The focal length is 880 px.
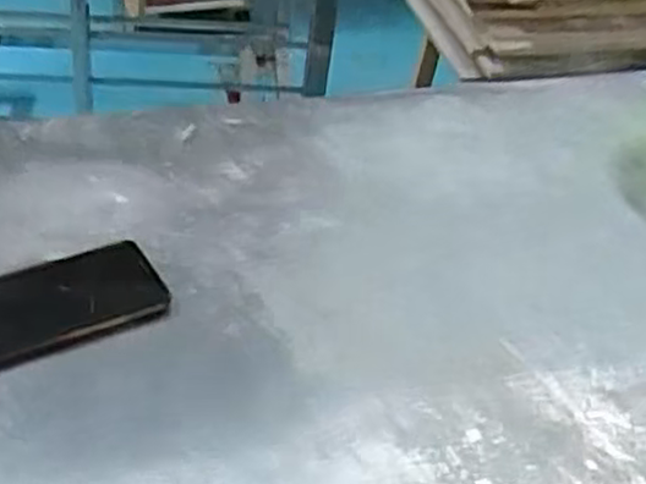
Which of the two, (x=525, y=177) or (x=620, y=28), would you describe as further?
(x=620, y=28)

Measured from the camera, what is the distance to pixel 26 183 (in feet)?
2.263

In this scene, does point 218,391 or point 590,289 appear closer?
point 218,391

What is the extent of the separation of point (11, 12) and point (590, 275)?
1.757m

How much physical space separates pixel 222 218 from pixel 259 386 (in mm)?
178

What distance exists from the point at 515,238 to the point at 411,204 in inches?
3.27

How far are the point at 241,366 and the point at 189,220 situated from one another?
0.157 meters

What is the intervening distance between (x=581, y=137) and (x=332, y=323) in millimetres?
365

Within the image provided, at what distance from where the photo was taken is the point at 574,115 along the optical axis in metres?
0.874

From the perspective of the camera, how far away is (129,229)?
652mm

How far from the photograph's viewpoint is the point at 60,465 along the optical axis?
48.6 centimetres

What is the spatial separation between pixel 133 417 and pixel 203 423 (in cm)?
4.3

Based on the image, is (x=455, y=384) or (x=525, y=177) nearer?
(x=455, y=384)

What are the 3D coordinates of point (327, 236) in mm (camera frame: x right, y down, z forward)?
(3, -4, 680)

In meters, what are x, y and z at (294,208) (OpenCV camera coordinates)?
(-0.024, -0.026, 0.705)

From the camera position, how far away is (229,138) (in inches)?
30.43

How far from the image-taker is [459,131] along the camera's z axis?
0.833 m

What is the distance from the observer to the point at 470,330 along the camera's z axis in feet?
1.983

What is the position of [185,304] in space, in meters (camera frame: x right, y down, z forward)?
(-0.096, 0.044, 0.604)

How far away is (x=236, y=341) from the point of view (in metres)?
0.580

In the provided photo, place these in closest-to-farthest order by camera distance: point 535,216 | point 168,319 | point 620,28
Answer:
point 168,319 → point 535,216 → point 620,28

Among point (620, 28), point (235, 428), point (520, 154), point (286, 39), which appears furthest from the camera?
point (286, 39)

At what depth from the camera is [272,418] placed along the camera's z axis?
53.0 centimetres
